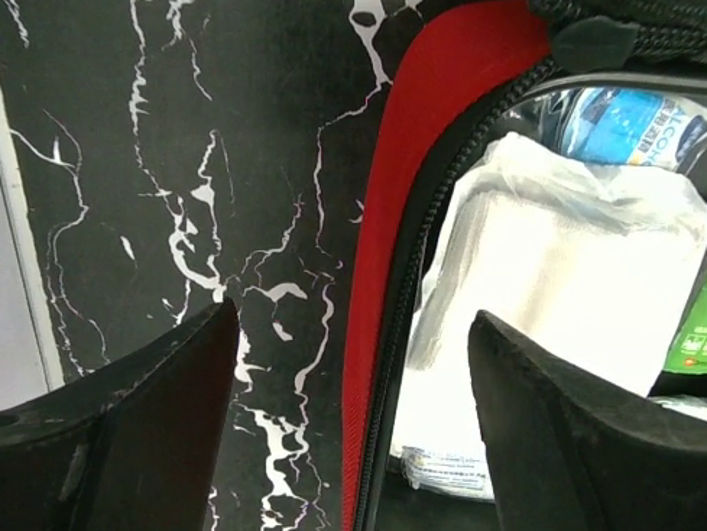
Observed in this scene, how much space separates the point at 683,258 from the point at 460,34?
0.097 meters

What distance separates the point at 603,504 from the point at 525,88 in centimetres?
6.5

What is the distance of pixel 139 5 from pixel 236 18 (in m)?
0.030

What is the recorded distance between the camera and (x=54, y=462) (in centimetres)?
6.3

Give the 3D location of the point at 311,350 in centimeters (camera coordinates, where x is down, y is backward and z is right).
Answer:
(3.6, -24.3, -1.8)

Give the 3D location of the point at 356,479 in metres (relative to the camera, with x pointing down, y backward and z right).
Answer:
(0.060, -0.160, 0.001)

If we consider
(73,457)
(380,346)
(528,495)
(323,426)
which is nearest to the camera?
(73,457)

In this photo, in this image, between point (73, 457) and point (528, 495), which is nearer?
point (73, 457)

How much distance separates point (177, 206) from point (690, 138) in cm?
17.1

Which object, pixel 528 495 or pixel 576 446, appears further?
pixel 528 495

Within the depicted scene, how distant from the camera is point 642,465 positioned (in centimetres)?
5.9

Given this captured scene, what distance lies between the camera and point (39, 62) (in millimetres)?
179

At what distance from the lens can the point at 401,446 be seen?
7.72 inches

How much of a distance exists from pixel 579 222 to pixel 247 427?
0.184m

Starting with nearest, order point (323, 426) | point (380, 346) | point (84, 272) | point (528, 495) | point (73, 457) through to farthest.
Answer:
point (73, 457) < point (528, 495) < point (380, 346) < point (84, 272) < point (323, 426)

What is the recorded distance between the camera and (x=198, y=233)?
0.213 metres

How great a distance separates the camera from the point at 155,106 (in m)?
0.186

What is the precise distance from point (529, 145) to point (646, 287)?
59 mm

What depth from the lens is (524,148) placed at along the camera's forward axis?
15.0 centimetres

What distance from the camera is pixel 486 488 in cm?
25.3

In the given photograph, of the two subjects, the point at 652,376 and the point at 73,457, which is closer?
the point at 73,457

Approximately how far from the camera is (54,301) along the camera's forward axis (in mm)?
231

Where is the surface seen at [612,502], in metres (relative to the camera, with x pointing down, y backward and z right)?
(0.027, -0.066, 0.030)
